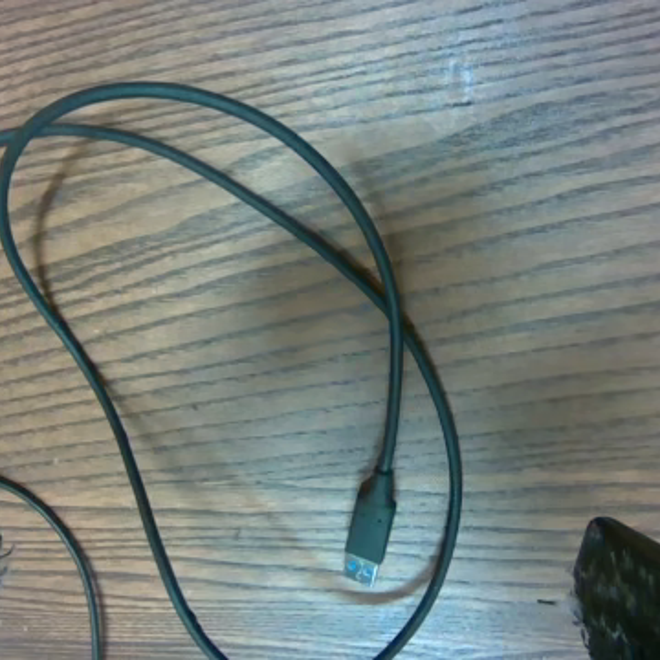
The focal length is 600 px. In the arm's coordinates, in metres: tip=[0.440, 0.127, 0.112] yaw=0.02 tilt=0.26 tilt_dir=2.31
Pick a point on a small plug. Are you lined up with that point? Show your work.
Small plug: pixel (373, 519)
Going straight down, the gripper lands at: (351, 351)
Error right in the image ≈ 0.010 m
Error up in the image ≈ -0.061 m
Image right, in the arm's axes = (cos(yaw), sin(yaw)) = (cos(0.02), sin(0.02)) = (1.000, 0.020)
Image up, in the arm's axes = (-sin(yaw), cos(yaw)) = (-0.020, 1.000)
Move = error right × image right + error up × image up = 0.010 × (1.000, 0.020) + (-0.061) × (-0.020, 1.000) = (0.011, -0.061) m
Target = tip + move = (0.440, 0.127) + (0.011, -0.061) = (0.451, 0.066) m
Length of the move = √(0.011² + (-0.061)²) = 0.062 m
Lined up (within 0.02 m)? 0.062 ≥ 0.02, so no
